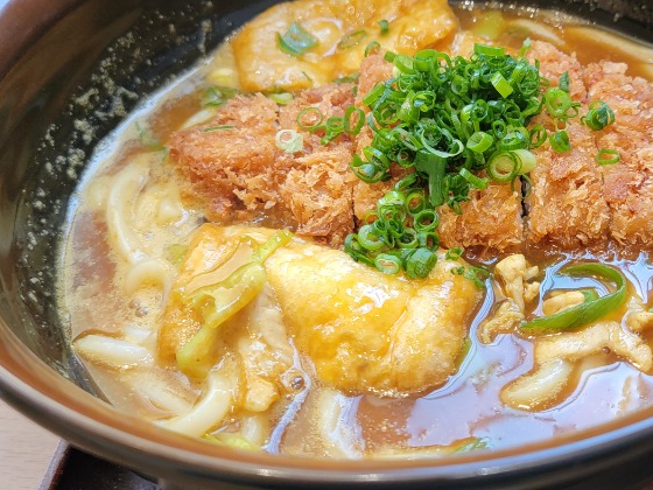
shallower of the breaded cutlet slice at (x=615, y=173) and the fried tofu piece at (x=342, y=33): The breaded cutlet slice.
the green onion garnish at (x=442, y=142) measured width: 41 millimeters.
depth to the green onion garnish at (x=442, y=142): 307 millimeters.
